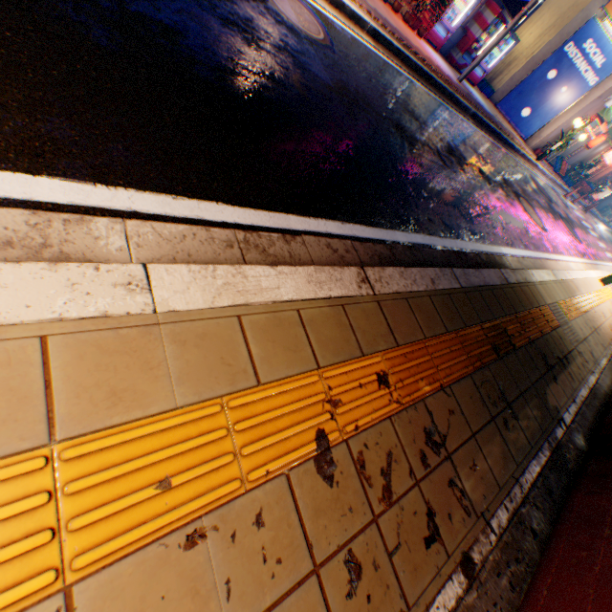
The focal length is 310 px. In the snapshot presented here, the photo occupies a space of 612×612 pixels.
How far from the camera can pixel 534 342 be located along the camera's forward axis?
3430 millimetres

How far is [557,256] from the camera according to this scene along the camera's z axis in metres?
8.01

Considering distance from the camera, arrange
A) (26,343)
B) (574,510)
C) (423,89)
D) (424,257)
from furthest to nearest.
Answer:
(423,89), (424,257), (574,510), (26,343)

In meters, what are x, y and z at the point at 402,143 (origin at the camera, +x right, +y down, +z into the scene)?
(1.49, -2.51, 4.73)

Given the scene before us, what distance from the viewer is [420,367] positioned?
6.52 feet

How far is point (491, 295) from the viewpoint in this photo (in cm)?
334

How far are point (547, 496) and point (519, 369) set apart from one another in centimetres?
111

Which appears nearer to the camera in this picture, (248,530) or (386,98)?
(248,530)

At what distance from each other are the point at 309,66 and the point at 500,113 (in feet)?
60.6

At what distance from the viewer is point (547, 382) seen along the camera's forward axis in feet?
10.2

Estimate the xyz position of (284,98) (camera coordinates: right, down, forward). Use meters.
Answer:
(-0.22, -2.13, 3.13)

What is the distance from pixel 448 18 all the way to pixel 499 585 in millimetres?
15735

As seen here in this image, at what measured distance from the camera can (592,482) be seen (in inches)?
88.8

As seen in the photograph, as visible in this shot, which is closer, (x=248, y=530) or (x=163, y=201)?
(x=248, y=530)

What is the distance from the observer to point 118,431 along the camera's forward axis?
0.94m

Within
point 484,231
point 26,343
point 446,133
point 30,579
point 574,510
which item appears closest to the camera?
point 30,579

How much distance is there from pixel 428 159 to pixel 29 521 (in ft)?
19.9

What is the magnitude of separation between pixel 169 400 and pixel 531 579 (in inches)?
81.5

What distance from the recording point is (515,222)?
699 cm

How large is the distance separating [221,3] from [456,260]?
390 cm

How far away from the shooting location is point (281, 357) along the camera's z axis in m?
1.42

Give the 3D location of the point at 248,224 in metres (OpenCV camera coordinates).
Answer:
(-0.38, -0.53, 2.00)
